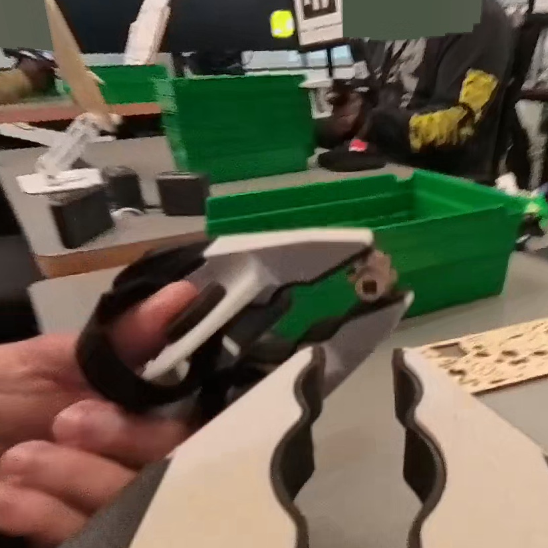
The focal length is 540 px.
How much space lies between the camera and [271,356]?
20.3 centimetres

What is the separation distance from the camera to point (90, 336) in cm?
18.7

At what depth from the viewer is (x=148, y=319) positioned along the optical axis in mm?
187

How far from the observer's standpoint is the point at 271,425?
99mm

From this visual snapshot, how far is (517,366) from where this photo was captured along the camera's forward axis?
42.8cm

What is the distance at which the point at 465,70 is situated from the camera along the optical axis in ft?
4.360
